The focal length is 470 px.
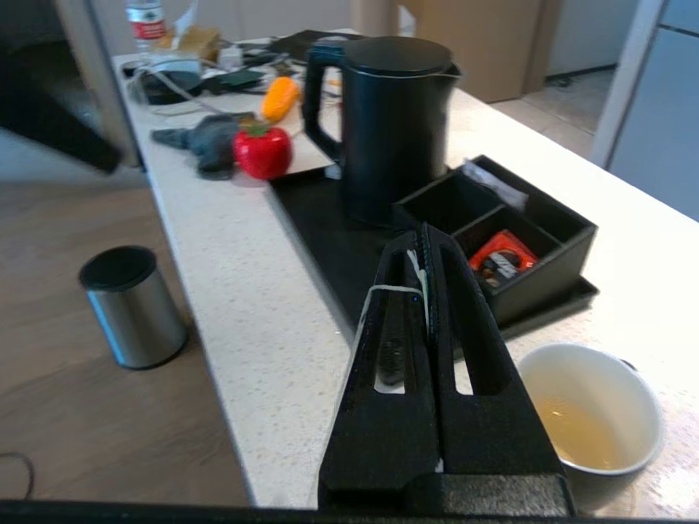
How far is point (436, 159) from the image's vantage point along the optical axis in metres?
0.544

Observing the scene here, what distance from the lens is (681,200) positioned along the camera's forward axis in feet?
4.913

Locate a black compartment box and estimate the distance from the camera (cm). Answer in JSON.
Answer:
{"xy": [497, 248], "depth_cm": 45.8}

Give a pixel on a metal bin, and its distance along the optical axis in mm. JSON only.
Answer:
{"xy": [129, 306], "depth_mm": 1399}

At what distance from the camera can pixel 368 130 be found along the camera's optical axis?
1.689 feet

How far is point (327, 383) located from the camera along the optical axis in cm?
39.8

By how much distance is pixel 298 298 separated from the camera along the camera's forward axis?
1.575 ft

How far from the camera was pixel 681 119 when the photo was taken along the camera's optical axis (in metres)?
1.448

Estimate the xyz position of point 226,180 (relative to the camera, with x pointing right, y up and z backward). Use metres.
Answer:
(-0.175, 0.117, -0.684)

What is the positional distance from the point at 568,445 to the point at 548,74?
339.8cm

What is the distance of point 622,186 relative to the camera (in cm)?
62.7

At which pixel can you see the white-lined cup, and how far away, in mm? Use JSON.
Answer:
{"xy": [594, 410], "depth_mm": 301}

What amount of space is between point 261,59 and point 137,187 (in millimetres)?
1570

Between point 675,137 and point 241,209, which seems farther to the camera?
point 675,137

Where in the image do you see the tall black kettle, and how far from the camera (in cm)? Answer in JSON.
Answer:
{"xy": [392, 124], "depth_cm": 50.2}

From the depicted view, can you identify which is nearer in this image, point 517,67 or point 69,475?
point 69,475

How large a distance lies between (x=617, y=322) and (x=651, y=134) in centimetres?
146.2

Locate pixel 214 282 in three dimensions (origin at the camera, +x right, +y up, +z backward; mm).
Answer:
(-141, -21, -501)

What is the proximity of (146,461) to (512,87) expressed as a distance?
2.885 meters

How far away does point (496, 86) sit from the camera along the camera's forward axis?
2.964 metres

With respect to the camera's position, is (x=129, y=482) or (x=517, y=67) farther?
(x=517, y=67)
